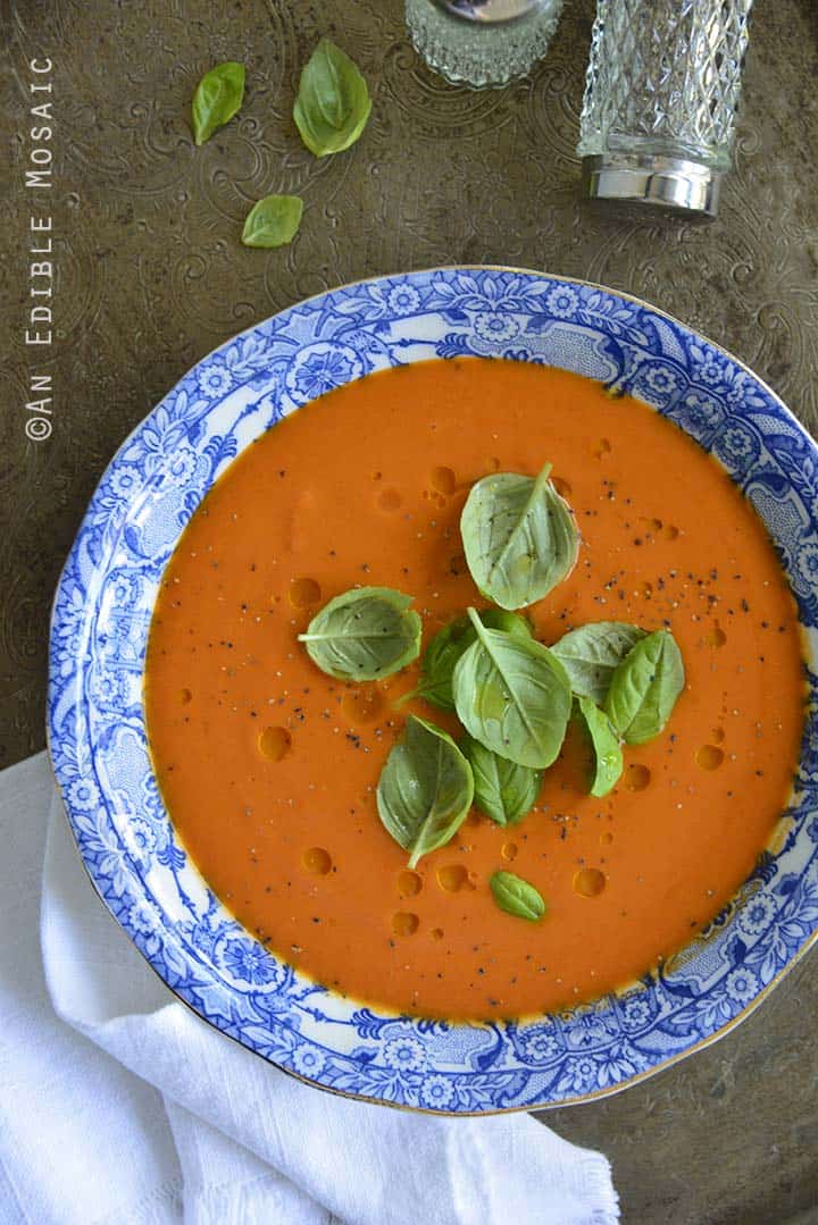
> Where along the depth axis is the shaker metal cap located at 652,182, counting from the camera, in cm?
Around 41.9 cm.
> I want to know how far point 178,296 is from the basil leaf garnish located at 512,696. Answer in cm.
approx 14.8 cm
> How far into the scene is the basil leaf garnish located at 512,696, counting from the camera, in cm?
It's roughly 40.6 cm from the lens.
